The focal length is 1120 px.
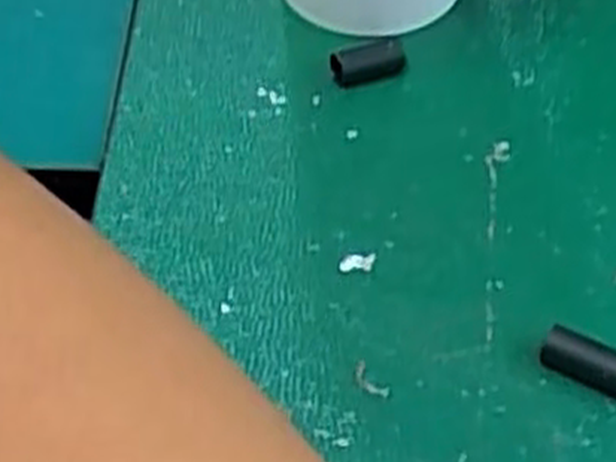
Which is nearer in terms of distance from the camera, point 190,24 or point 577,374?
point 577,374

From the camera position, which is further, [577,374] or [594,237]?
[594,237]

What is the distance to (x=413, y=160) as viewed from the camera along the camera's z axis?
29.1cm

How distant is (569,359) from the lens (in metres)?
0.245

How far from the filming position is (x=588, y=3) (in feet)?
1.084

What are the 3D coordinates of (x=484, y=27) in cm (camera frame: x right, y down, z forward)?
(4.9, -5.6, 32.2)

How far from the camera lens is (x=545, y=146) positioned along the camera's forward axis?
295mm

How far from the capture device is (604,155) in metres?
0.291

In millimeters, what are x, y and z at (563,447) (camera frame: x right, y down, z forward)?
(53, 46, 236)

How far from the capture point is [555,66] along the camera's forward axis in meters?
0.313

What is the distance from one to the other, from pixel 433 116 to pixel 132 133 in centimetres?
7.9

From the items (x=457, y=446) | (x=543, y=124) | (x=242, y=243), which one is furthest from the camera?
(x=543, y=124)

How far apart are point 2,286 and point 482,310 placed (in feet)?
0.390

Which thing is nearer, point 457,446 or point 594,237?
point 457,446

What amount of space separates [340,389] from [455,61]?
0.364ft

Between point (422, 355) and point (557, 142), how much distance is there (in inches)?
3.07

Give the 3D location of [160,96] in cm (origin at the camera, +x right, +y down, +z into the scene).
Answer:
(-4.0, -3.7, 30.8)

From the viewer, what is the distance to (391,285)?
265mm

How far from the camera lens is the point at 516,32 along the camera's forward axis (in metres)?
0.323

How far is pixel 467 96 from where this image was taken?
304mm

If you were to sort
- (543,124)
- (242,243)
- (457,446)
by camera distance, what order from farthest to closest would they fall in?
(543,124)
(242,243)
(457,446)

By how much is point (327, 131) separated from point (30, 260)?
0.124m
